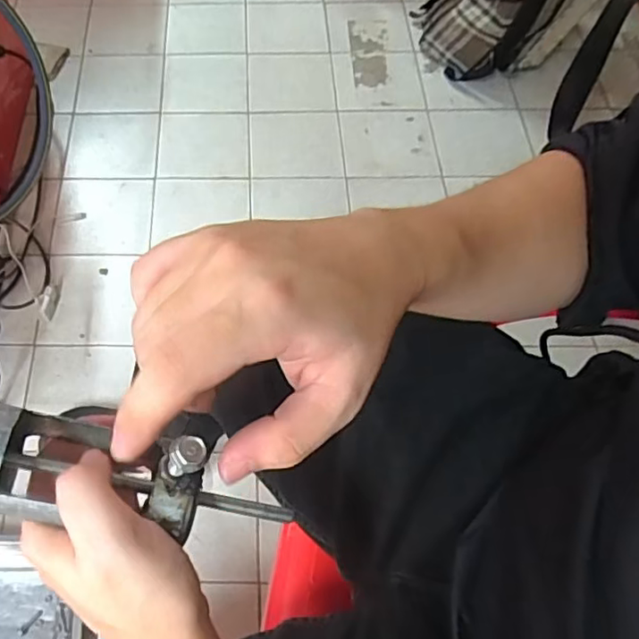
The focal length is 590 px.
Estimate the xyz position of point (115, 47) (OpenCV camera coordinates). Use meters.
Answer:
(-0.530, -0.691, 1.460)

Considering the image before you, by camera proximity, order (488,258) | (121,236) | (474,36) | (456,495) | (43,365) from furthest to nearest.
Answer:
1. (474,36)
2. (121,236)
3. (43,365)
4. (456,495)
5. (488,258)

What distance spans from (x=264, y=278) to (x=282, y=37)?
151.9cm

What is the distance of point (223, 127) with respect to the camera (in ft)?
4.488

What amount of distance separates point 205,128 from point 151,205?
0.254m

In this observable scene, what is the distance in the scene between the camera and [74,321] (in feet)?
3.384

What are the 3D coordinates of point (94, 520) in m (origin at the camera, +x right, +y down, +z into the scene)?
(-0.087, 0.077, 0.208)

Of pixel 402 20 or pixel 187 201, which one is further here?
pixel 402 20

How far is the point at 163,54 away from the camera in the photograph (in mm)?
1494

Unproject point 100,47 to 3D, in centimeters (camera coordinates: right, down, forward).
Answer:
(-57.1, -69.5, 146.1)

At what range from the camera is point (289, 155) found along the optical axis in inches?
52.72

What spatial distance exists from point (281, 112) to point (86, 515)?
1.324 metres

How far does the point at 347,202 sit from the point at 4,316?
2.406ft

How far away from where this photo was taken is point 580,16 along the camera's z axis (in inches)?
59.15

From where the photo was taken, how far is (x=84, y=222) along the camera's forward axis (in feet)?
3.820

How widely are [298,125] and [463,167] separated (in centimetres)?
37.5

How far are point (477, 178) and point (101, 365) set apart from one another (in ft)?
2.936

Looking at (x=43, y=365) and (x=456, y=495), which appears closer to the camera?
(x=456, y=495)

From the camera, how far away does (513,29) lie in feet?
4.618

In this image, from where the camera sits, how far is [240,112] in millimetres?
1401

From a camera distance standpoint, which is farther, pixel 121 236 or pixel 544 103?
pixel 544 103

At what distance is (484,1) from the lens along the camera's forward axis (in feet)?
4.592

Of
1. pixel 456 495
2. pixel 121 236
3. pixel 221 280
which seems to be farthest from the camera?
pixel 121 236
